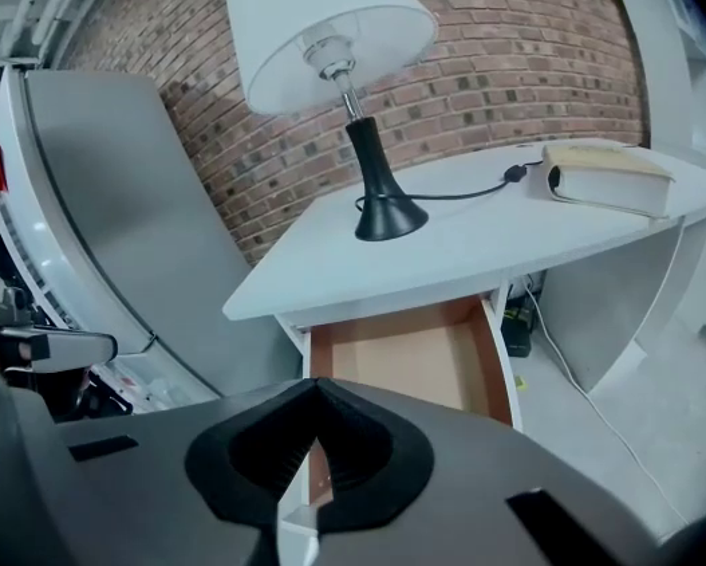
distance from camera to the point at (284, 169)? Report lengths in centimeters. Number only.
64

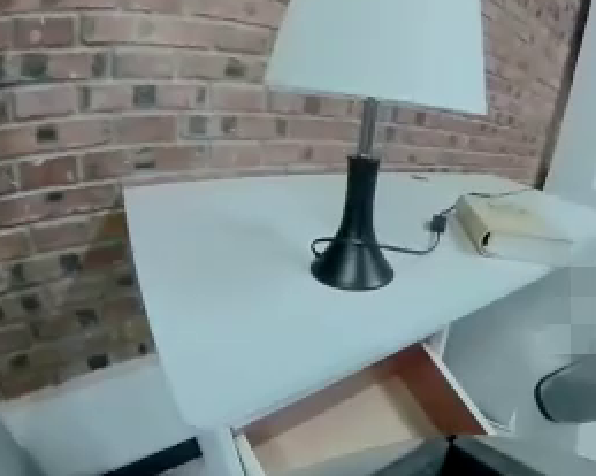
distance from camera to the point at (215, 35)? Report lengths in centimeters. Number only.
68

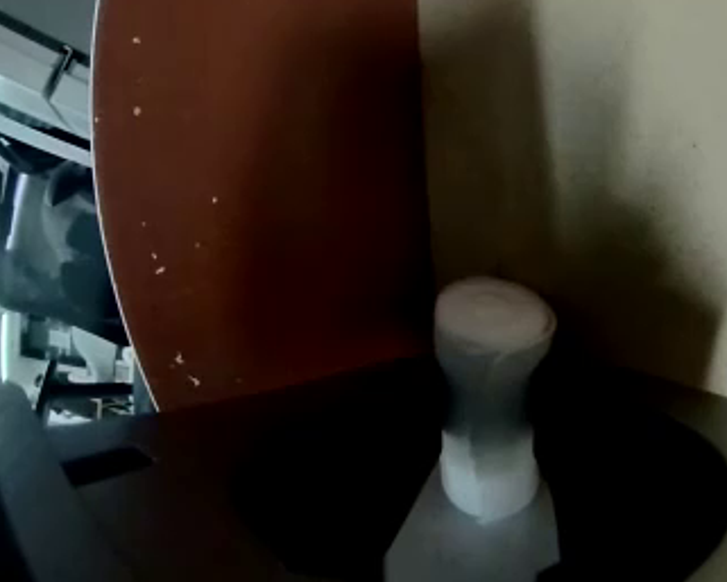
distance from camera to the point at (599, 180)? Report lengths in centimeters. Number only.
7

